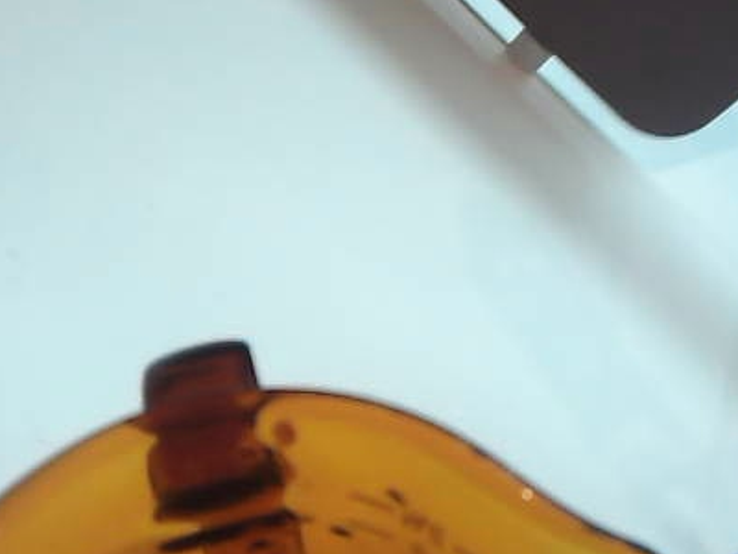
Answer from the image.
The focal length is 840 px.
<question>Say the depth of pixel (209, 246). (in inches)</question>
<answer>I'd say 12.5 in.</answer>
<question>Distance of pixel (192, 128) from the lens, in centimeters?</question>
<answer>Looks like 34.7 cm.</answer>
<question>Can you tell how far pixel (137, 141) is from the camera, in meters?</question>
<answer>0.328 m or so.</answer>
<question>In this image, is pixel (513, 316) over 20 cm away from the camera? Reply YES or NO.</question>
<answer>YES.</answer>
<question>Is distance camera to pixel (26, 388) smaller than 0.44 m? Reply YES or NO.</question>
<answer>YES.</answer>
